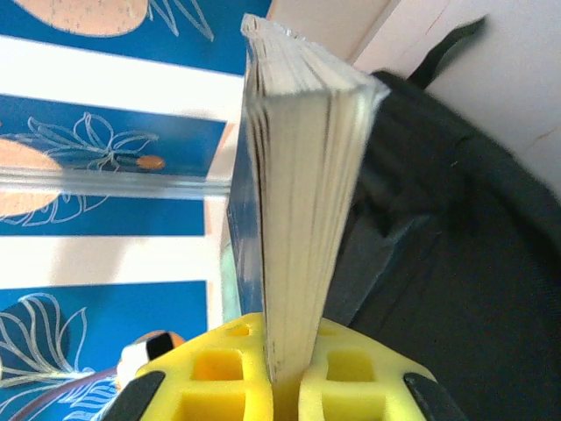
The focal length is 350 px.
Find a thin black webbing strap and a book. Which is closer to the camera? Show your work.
Thin black webbing strap: at (422, 78), depth ≈ 35.3 cm
Book: at (310, 105), depth ≈ 4.6 cm
Depths: 4.6 < 35.3
Closer: book
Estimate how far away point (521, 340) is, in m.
0.195
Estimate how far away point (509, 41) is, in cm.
27.0
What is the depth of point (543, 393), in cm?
18.2
